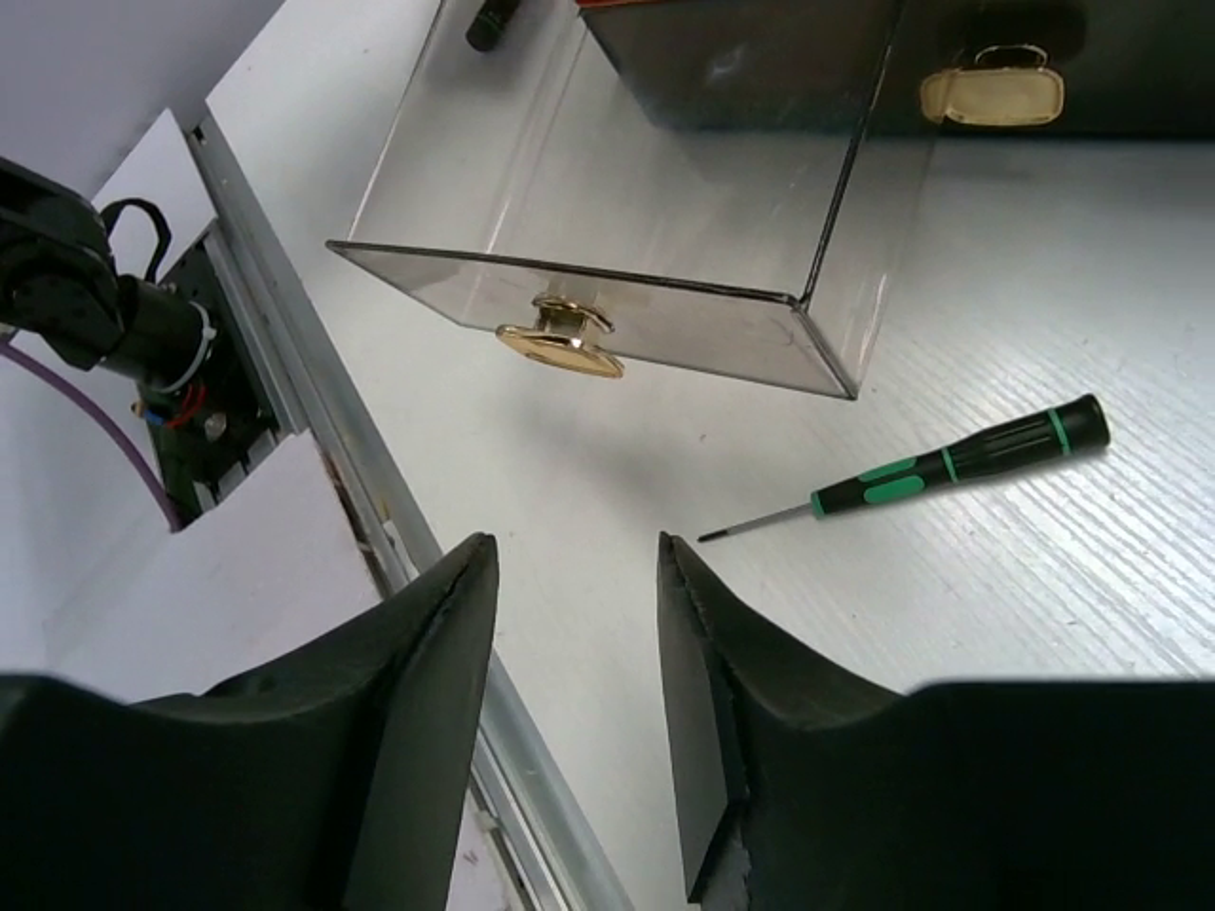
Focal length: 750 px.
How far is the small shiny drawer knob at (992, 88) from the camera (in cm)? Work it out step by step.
Real size ≈ 2.7 cm
Edge pixels: (992, 48), (992, 126)
Apparent size = 126 - 48 = 78 px
Depth = focal length * real size / apparent size = 750 * 2.7 / 78 = 26.0 cm
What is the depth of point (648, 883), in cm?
27.6
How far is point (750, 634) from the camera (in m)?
0.093
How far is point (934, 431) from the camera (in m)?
0.272
